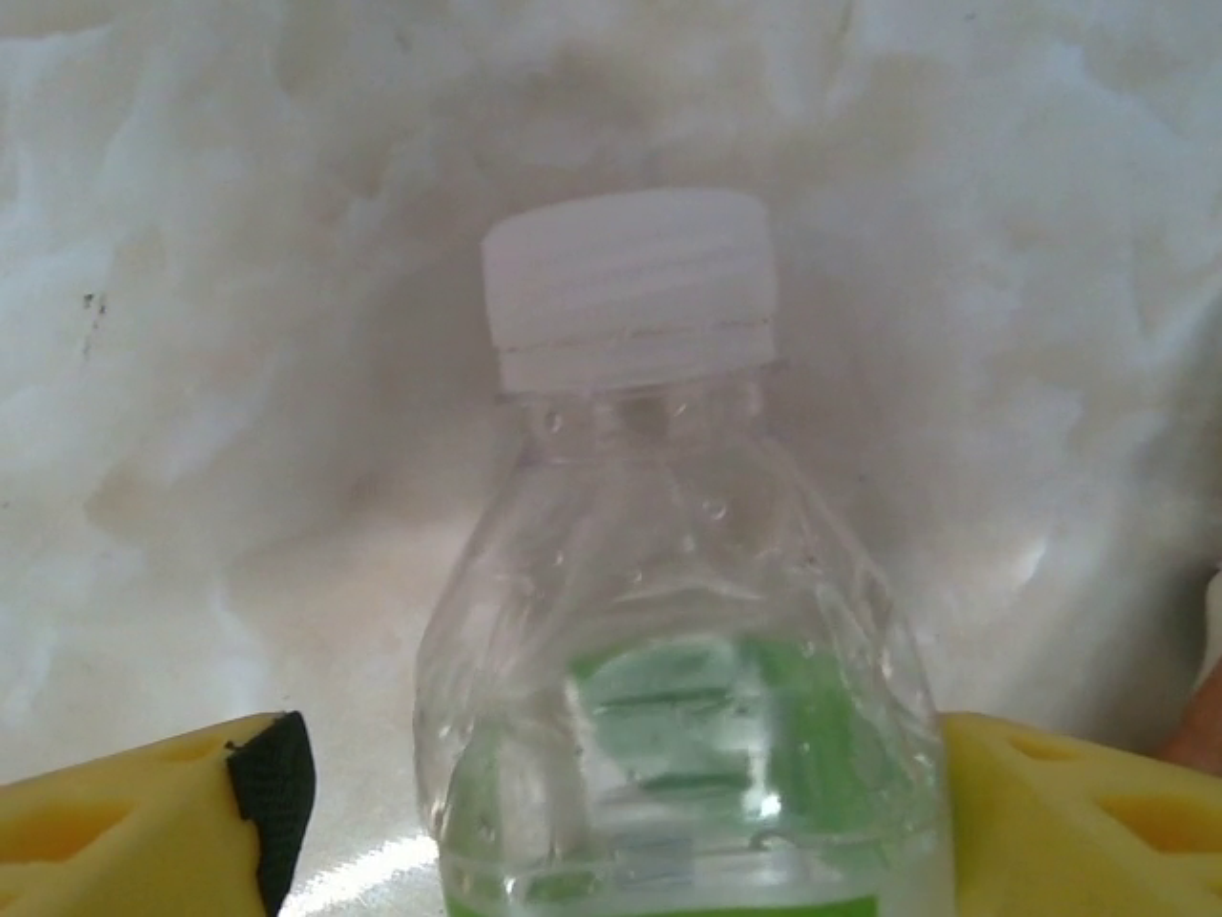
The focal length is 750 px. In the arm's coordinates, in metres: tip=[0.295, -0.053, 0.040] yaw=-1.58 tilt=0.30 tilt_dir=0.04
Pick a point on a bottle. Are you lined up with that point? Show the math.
Bottle: at (676, 711)
Where the gripper would land: (616, 750)
Error right in the picture ≈ 0.006 m
Error up in the picture ≈ 0.010 m
Picture right, in the arm's axes = (cos(yaw), sin(yaw)) = (cos(-1.58), sin(-1.58)) = (-0.009, -1.000)
Picture up, in the arm's axes = (-sin(yaw), cos(yaw)) = (1.000, -0.009)
Move = error right × picture right + error up × picture up = 0.006 × (-0.009, -1.000) + 0.010 × (1.000, -0.009) = (0.010, -0.006) m
New position = tip + move = (0.295, -0.053) + (0.010, -0.006) = (0.305, -0.059) m
Distance to move = √(0.010² + (-0.006)²) = 0.012 m
Lined up (within 0.02 m)? 0.012 < 0.02, so yes
